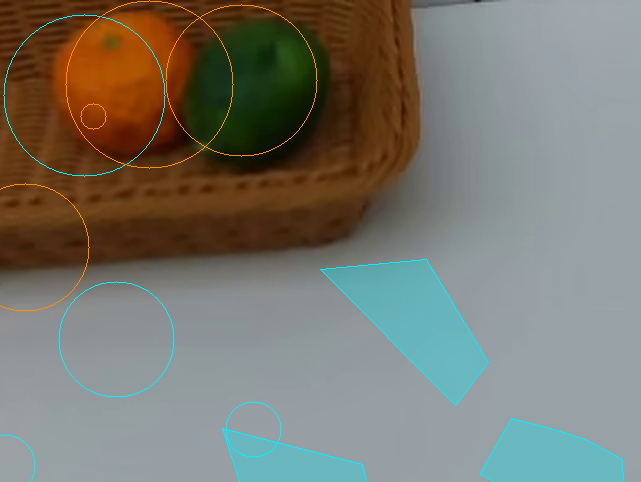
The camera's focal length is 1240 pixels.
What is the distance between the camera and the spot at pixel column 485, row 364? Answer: ~54.4 cm.
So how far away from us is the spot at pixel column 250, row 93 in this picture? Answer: ~59.1 cm.
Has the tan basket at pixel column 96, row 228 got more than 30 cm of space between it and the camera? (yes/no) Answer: Yes.
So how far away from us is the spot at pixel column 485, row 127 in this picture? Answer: ~64.9 cm.
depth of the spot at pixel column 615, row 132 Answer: ~63.5 cm.
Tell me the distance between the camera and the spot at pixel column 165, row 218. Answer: ~57.1 cm.
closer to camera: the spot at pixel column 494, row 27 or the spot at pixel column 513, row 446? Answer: The spot at pixel column 513, row 446.
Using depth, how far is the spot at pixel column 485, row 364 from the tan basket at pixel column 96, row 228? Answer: ~18.9 cm.
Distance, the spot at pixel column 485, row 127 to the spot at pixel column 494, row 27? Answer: ~8.4 cm.
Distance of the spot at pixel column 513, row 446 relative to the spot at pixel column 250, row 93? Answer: ~20.6 cm.
